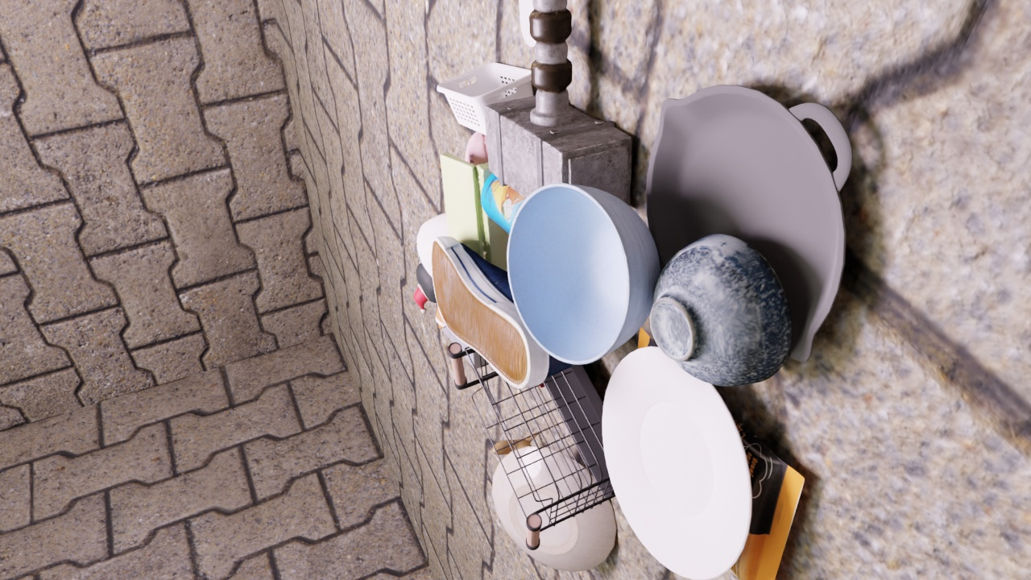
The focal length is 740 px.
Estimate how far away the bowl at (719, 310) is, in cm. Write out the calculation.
Opposite edges: (719, 234), (719, 386)
Real span ≈ 11.0 cm
Span in pixels = 386 - 234 = 152 px
Distance = focal length * real span / span in pixels = 740 * 11.0 / 152 = 53.6 cm
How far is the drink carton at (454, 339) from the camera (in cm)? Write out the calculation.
Opposite edges: (435, 313), (483, 367)
Real span ≈ 11.5 cm
Span in pixels = sqrt((483 - 435)^2 + (367 - 313)^2) = 72 px
Distance = focal length * real span / span in pixels = 740 * 11.5 / 72 = 118.2 cm
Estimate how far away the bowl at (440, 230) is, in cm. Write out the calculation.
Opposite edges: (423, 268), (476, 227)
Real span ≈ 9.5 cm
Span in pixels = sqrt((476 - 423)^2 + (268 - 227)^2) = 67 px
Distance = focal length * real span / span in pixels = 740 * 9.5 / 67 = 104.9 cm
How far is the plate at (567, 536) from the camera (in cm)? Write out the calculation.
Opposite edges: (494, 508), (613, 508)
Real span ≈ 16.0 cm
Span in pixels = 613 - 494 = 119 px
Distance = focal length * real span / span in pixels = 740 * 16.0 / 119 = 99.5 cm
